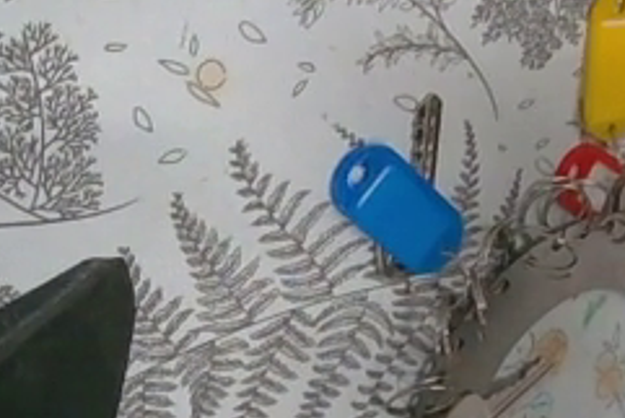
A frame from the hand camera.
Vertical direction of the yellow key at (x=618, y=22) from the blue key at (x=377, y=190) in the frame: up
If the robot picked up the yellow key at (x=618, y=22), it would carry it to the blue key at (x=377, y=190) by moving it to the left in the frame.
